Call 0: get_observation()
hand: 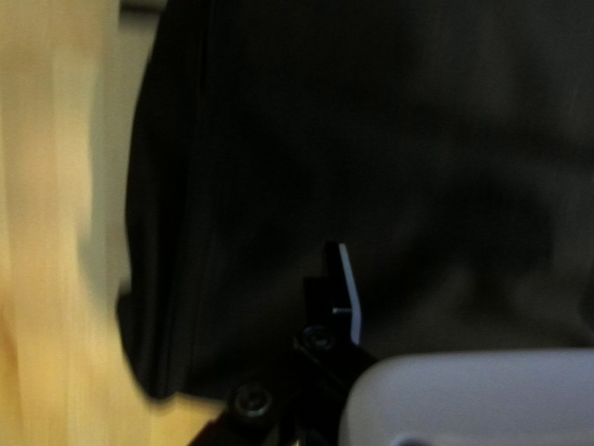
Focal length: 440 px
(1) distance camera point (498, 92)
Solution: 24.9 cm or so.
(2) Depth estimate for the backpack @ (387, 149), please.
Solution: Depth: 25.5 cm.
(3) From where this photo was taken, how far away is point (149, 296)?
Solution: Point (149, 296) sits about 26.9 cm away.
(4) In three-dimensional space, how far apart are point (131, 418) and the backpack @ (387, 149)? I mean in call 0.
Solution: Straight line: 25.8 cm.
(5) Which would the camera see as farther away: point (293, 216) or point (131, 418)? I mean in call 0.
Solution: Point (131, 418), by depth.
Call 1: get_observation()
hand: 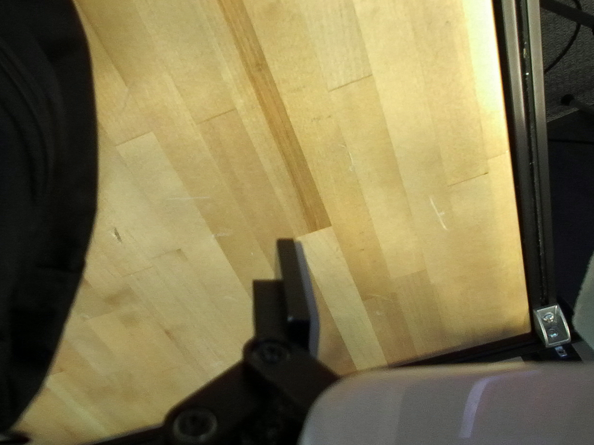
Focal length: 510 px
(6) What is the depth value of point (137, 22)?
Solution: Maybe 27.9 cm.
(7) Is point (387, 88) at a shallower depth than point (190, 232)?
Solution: yes
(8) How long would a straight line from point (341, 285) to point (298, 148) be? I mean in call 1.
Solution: ~13.5 cm
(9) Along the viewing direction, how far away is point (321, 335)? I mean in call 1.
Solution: 45.5 cm.
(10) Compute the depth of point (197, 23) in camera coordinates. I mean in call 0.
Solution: Around 24.1 cm.
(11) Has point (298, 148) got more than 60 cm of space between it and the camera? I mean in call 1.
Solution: no
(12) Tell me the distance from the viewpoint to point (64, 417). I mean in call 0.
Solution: About 29.5 cm from the camera.
